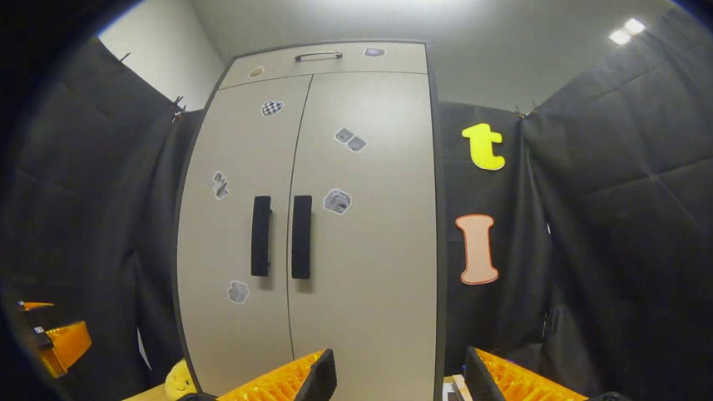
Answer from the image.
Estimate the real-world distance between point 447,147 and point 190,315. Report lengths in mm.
about 1121 mm
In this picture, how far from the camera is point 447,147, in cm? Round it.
about 109 cm
